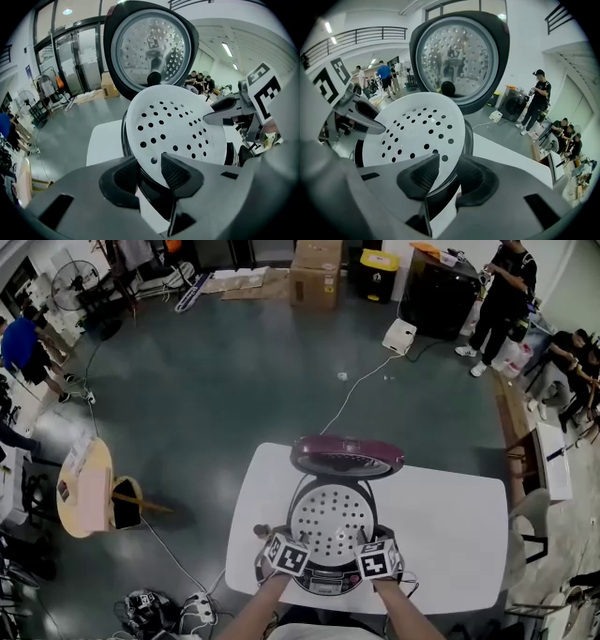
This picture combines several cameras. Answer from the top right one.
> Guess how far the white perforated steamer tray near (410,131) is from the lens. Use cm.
14.9 cm
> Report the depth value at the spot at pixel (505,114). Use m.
1.698 m
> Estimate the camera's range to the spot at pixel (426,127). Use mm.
151 mm
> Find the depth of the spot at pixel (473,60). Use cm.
12.4 cm
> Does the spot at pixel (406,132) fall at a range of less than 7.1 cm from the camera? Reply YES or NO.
NO
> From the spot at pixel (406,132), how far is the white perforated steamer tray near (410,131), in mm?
9 mm
